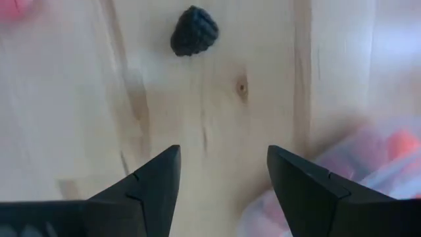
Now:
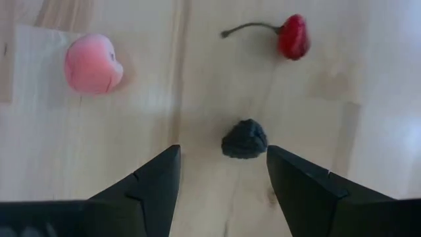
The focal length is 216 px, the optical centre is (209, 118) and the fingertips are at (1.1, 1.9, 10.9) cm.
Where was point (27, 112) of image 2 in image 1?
out of view
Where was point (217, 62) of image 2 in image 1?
out of view
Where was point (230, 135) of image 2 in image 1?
[177, 29]
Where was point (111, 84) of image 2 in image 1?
[20, 3]
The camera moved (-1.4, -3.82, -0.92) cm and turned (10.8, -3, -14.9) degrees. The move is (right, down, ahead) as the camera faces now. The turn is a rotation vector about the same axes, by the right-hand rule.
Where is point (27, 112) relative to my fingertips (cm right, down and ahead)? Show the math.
In image 1: out of view, so can't triangulate
Depth: about 13.2 cm
Right of the camera: about -11.3 cm
Down from the camera: about -0.4 cm
Offset = (right, down, depth) - fingertips = (-11.3, -0.4, 13.2) - (1.1, 1.9, 10.9) = (-12.4, -2.3, 2.3) cm
Would closing now pinch that exact spot? no
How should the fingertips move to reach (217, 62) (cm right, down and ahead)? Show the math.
In image 1: out of view, so can't triangulate
Depth: about 13.3 cm
Right of the camera = (x - centre x) * depth / focal length = (217 - 209) * 13.3 / 216 = 0.5 cm
Down from the camera = (y - centre y) * depth / focal length = (62 - 118) * 13.3 / 216 = -3.4 cm
Offset = (right, down, depth) - fingertips = (0.5, -3.4, 13.3) - (1.1, 1.9, 10.9) = (-0.6, -5.3, 2.4) cm
Would closing now pinch that exact spot? no
